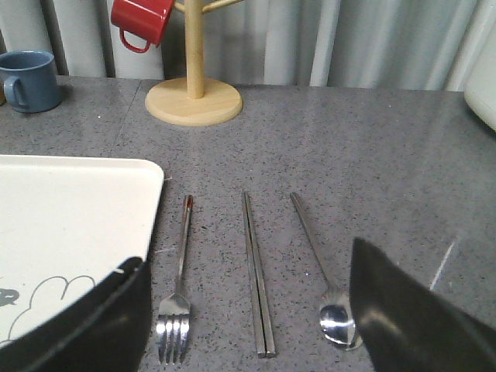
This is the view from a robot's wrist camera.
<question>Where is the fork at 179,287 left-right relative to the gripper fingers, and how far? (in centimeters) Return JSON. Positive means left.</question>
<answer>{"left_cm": 6.1}</answer>
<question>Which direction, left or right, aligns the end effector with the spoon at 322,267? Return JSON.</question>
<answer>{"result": "right"}</answer>
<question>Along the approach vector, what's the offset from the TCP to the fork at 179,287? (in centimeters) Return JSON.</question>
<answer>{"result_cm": 17.5}</answer>
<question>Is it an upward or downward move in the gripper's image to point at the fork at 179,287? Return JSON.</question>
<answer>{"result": "down"}</answer>
